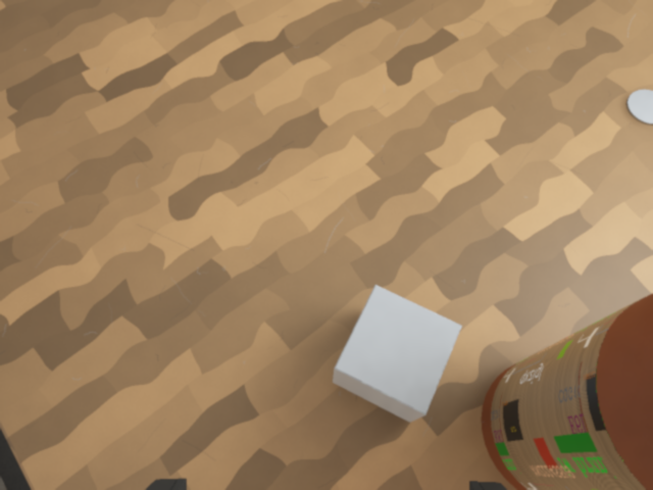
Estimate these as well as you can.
Operator: how far away is the cube at (396, 354) from the camera in this shot
In millimetres, please.
Robot: Depth: 209 mm.
Operator: What depth would a depth sensor at the camera report for the point at (556, 144) (millimetres)?
Robot: I'd say 295 mm.
Operator: Looking at this photo, what's the depth of the coin at (641, 106) (millimetres)?
Robot: Somewhere near 303 mm.
Operator: If I'm looking through this camera, how far away is the point at (204, 77) (millimetres)?
Robot: About 312 mm.
Operator: Please tell me the depth of the point at (331, 396) as seen from the camera. In millimetres, please.
Robot: The depth is 240 mm.
